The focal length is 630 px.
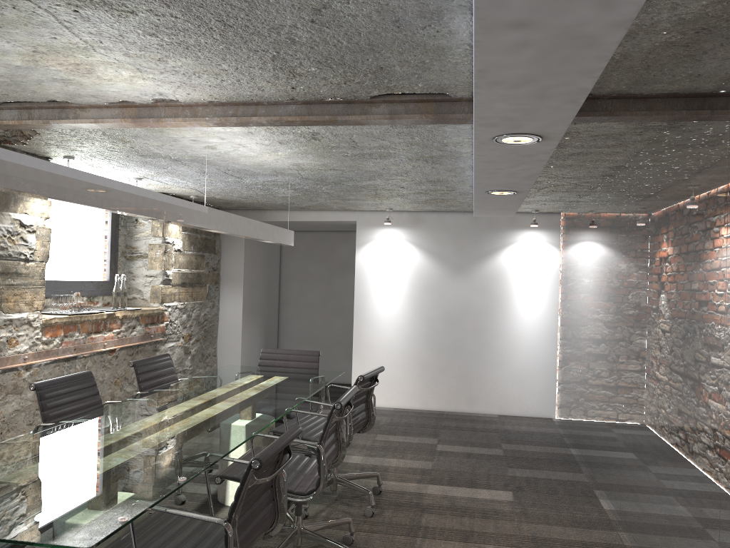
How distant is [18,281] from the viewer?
13.3 feet

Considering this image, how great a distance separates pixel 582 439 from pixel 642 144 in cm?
259

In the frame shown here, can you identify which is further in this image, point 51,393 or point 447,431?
point 447,431

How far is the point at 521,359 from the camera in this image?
21.9 feet

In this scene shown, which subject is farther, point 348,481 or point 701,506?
point 348,481

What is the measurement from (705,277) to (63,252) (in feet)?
15.1

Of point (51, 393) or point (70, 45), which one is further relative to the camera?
point (51, 393)

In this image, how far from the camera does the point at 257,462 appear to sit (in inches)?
76.5

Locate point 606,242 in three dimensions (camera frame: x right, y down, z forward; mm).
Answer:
(1640, -211, 4298)

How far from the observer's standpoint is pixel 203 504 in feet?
12.6

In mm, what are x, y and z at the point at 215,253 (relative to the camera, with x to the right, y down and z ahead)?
(-1680, -228, 7110)

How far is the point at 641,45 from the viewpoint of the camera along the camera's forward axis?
6.47ft

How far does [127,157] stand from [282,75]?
7.18ft

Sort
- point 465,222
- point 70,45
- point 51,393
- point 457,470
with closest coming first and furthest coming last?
point 70,45 → point 51,393 → point 457,470 → point 465,222

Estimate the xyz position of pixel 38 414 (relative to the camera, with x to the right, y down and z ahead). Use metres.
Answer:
(-2.20, 0.95, 4.26)

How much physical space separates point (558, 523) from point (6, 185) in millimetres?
3345

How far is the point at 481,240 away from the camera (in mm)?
6760

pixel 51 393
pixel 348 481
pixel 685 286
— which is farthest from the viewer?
pixel 348 481

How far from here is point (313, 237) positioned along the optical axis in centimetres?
848

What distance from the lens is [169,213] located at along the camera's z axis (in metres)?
2.81

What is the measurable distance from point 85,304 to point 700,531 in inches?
187

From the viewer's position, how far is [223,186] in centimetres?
541

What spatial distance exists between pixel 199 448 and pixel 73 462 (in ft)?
1.49
